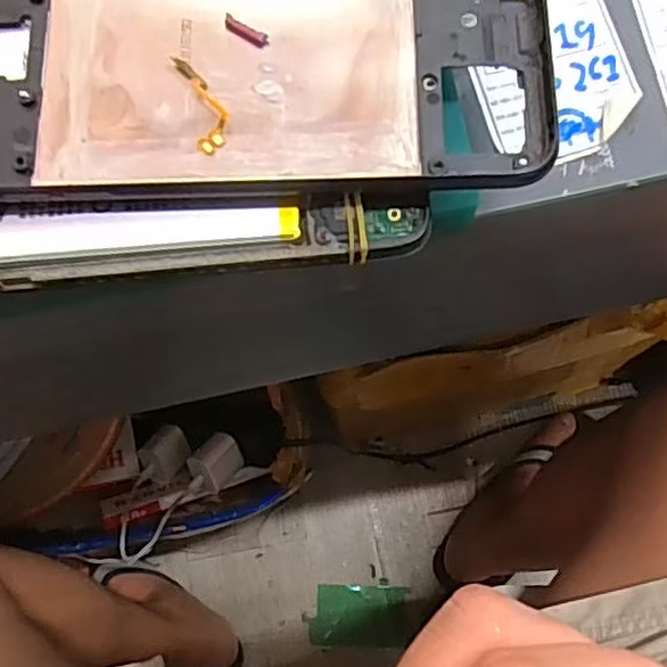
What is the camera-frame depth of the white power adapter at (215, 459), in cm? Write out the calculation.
Opposite edges: (194, 483), (236, 441)
True size parallel to the image plane ≈ 5.6 cm
Apparent size = √((236 − 194)² + (483 − 441)²) = 59 px
Focal length ≈ 690 px
Depth = focal length × true size / apparent size = 690 × 5.6 / 59 = 65.5 cm
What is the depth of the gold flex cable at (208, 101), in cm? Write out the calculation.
Opposite edges: (182, 58), (212, 156)
True size parallel to the image plane ≈ 2.2 cm
Apparent size = √((212 − 182)² + (156 − 58)²) = 102 px
Depth = focal length × true size / apparent size = 690 × 2.2 / 102 = 14.9 cm
